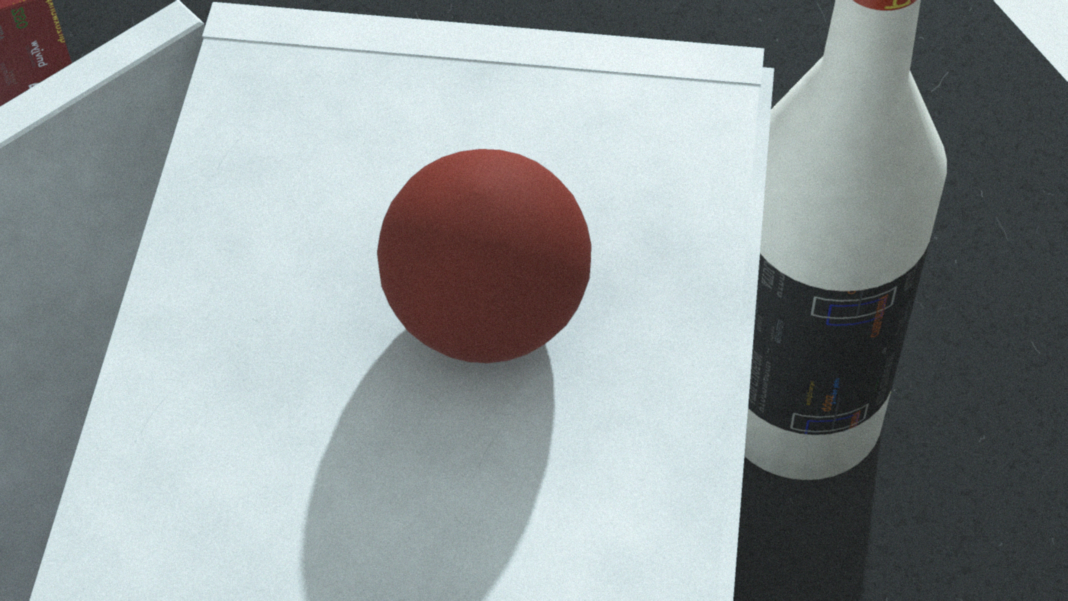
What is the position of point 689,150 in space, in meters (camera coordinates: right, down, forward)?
(0.046, -0.044, 0.558)

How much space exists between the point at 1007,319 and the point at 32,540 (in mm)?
474

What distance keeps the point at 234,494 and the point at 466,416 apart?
0.06 meters

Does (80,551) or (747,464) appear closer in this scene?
(80,551)

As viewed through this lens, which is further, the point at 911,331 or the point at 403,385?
the point at 911,331

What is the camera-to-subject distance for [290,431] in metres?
0.51

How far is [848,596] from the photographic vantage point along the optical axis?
0.84 m

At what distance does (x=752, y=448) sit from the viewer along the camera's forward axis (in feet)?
2.84

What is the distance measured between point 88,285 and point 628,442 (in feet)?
0.73

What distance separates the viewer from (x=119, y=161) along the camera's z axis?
0.61 metres

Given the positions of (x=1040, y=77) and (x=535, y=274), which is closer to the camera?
(x=535, y=274)

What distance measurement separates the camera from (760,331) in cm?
79.5

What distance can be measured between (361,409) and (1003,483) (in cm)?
44.7

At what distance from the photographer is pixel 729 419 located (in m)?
0.51

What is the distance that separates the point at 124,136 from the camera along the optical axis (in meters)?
0.60

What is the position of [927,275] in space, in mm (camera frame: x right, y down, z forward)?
(194, -12, 935)

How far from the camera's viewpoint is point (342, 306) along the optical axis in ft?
1.73
